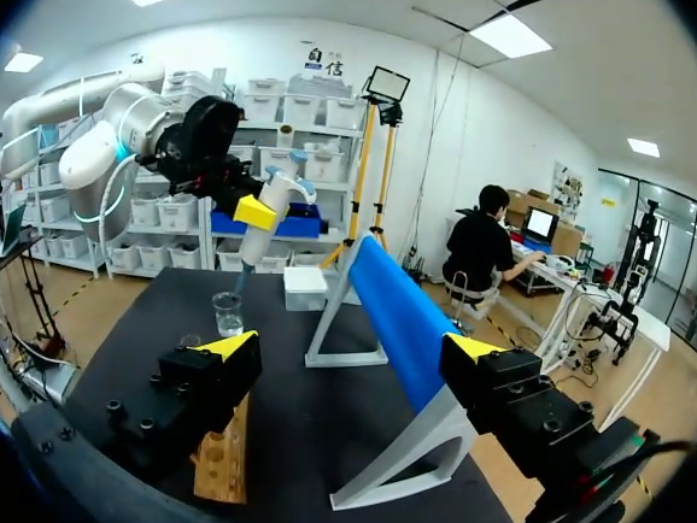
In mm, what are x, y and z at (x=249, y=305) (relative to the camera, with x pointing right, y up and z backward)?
(-257, -116, -619)

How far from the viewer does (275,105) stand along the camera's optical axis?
1.595 meters

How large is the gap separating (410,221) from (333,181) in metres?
1.132

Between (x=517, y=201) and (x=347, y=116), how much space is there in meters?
2.204

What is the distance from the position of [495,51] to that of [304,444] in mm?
3122

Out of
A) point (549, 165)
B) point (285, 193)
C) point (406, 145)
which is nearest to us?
point (285, 193)

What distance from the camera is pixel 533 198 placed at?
245.9 cm

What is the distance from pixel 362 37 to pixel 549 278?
265.2cm

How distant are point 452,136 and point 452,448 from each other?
288.4 cm

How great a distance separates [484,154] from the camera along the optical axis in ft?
8.331

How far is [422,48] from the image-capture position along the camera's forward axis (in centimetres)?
191.9

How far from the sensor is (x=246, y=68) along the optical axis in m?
1.709

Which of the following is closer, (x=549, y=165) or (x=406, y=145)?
(x=406, y=145)

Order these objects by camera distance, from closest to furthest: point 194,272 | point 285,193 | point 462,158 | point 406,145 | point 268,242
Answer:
point 285,193
point 268,242
point 194,272
point 406,145
point 462,158

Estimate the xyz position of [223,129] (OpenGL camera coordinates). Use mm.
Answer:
(-143, 147, -235)

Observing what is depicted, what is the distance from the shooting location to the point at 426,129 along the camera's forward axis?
2293 millimetres

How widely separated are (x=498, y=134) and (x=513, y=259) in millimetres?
2040

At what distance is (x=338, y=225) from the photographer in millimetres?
2433

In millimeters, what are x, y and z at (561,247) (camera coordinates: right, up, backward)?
(2516, 119, -2231)

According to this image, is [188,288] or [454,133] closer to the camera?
[188,288]

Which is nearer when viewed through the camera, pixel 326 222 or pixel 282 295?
pixel 282 295

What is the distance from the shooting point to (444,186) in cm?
258.9

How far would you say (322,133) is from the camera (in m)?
1.773
